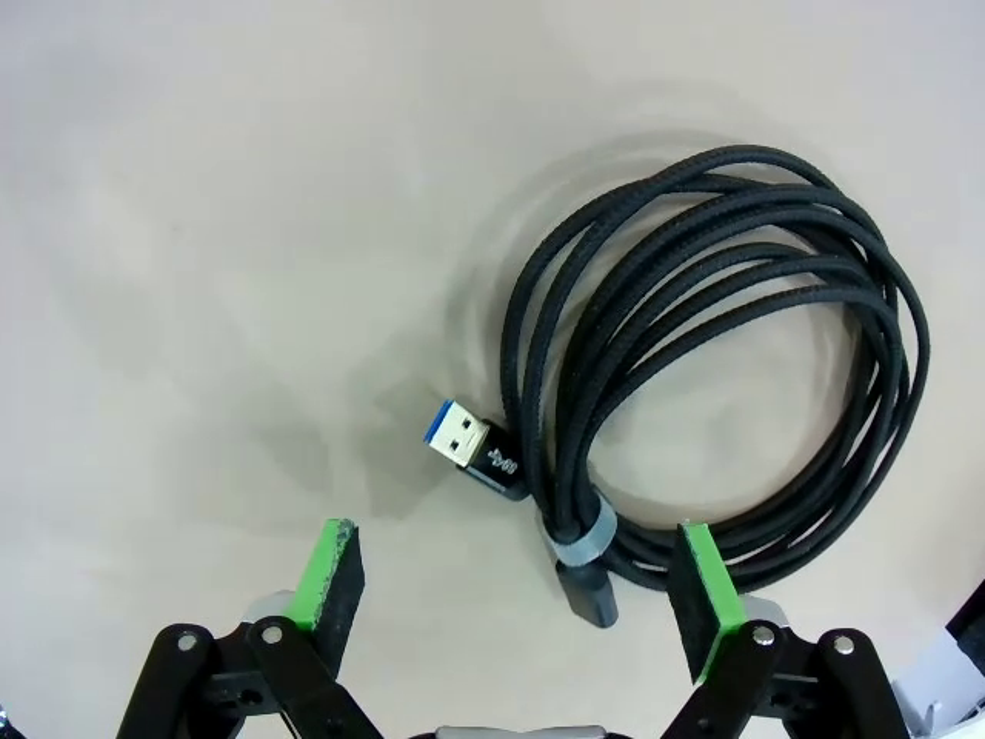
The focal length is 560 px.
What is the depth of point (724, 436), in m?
0.163
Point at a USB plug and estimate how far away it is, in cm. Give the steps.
Pixel: (467, 439)
Opposite edges: (469, 474), (498, 427)
Apparent size = sqrt((498 - 469)^2 + (474 - 427)^2) = 55 px
Actual size: about 1.4 cm
Distance from the camera = focal length * actual size / apparent size = 560 * 1.4 / 55 = 14.3 cm
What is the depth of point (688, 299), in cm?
12.6
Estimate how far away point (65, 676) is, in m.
0.191
